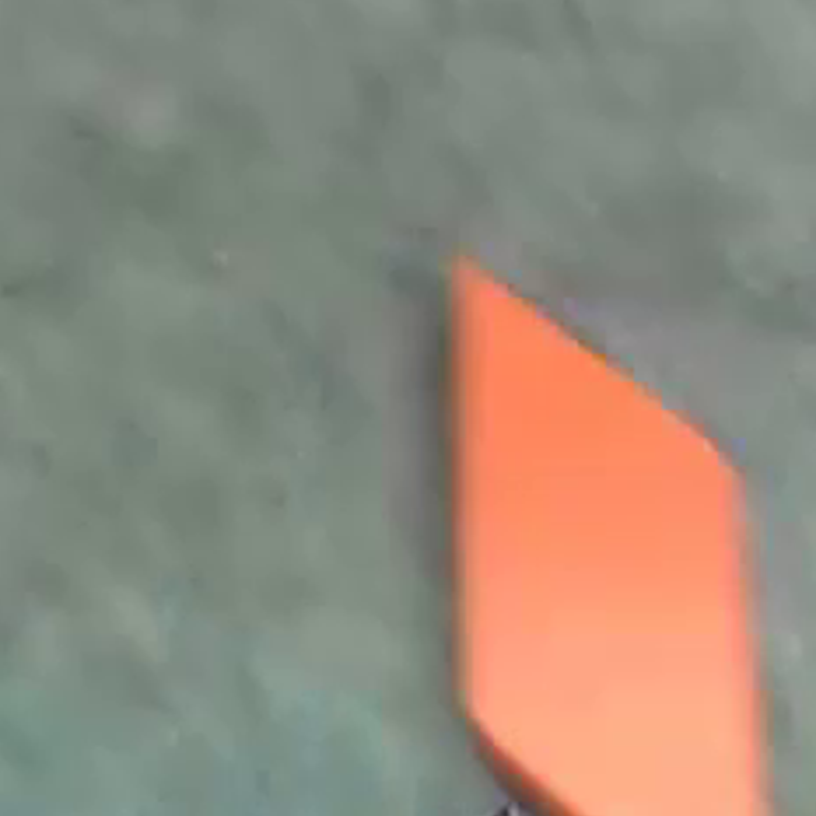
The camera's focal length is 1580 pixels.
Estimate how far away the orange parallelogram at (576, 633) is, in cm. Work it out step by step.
Actual size ~ 2.8 cm
Endpoints: (454, 644), (754, 618)
Size in pixels = sqrt((754 - 454)**2 + (644 - 618)**2) = 301 px
Distance = focal length * actual size / size in pixels = 1580 * 2.8 / 301 = 14.7 cm
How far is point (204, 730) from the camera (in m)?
0.15
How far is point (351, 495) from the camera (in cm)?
16.2
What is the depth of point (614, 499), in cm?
15.4
